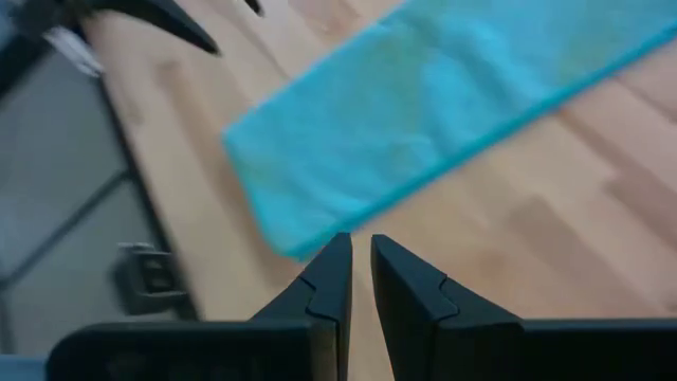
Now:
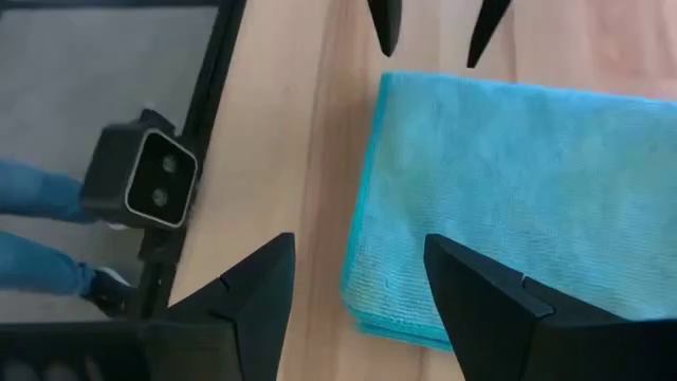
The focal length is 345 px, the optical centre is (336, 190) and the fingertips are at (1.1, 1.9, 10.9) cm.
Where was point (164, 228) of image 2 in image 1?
[177, 298]
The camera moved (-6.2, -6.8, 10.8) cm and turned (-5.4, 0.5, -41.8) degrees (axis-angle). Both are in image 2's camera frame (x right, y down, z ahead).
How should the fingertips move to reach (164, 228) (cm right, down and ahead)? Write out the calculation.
In image 1: (177, 298)
Lens distortion: small
With the camera's turn undone = (177, 298) rotated by (5.4, -0.5, 41.8) degrees = (155, 134)
Shift in y = 134 - 228 = -94 px
Pixels from centre = 134 - 190 = -56 px
Depth = (focal length * move down - pixels from centre * move ahead) / shift = (345 * (-6.8) - (-56) * 10.8) / (-94) = (-2346 - (-604.8)) / (-94) = -1741.2 / (-94) = 18.5 cm
Right of the camera = (x - centre x) * depth / focal length = (164 - 336) * 18.5 / 345 = -9.2 cm
Down from the camera = (y - centre y) * depth / focal length = (228 - 190) * 18.5 / 345 = 2.0 cm
From the fingertips = (right, down, depth) - fingertips = (-9.2, 2.0, 18.5) - (1.1, 1.9, 10.9) = (-10.3, 0.1, 7.6) cm
Is that point where the fingertips would close? no
